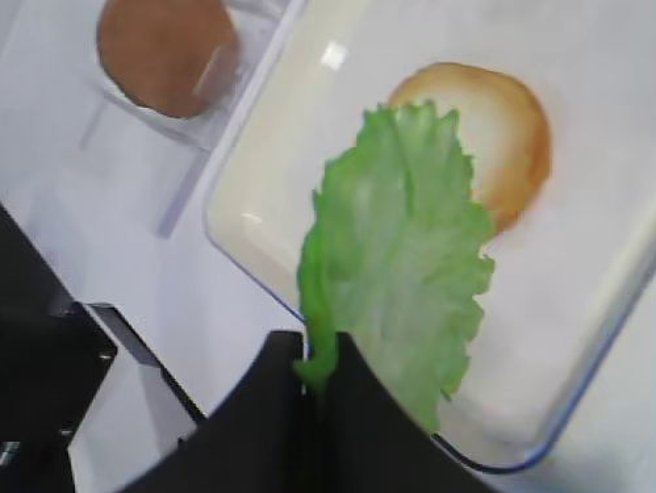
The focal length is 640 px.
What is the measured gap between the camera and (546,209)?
292mm

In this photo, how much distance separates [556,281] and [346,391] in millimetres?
212

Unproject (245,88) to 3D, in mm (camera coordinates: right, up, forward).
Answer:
(-59, 112, 451)

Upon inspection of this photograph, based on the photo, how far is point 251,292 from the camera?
40.2cm

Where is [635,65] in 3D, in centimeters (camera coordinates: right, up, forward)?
(13.4, 7.9, 28.2)

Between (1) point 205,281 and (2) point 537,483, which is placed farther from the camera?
(1) point 205,281

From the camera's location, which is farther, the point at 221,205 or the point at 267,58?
the point at 267,58

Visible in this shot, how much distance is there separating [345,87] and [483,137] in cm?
11.5

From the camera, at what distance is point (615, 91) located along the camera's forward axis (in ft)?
0.93

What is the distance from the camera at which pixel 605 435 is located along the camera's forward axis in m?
0.26

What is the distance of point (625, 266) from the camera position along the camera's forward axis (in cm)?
26.6

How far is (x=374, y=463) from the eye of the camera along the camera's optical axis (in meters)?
0.07

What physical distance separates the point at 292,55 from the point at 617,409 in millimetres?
267

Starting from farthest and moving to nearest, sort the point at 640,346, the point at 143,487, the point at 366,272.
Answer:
the point at 640,346 → the point at 366,272 → the point at 143,487

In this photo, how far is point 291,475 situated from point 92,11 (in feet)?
2.11

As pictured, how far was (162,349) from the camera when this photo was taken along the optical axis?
0.44 meters

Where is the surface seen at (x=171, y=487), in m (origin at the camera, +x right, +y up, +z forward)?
(-0.016, -0.025, 0.068)

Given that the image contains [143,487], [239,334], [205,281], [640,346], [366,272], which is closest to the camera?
[143,487]

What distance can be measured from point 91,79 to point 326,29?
0.31 m

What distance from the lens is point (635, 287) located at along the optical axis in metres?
0.26

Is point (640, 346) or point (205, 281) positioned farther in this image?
point (205, 281)

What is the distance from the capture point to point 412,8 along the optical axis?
1.202 ft

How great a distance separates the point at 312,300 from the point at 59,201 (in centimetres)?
52.3
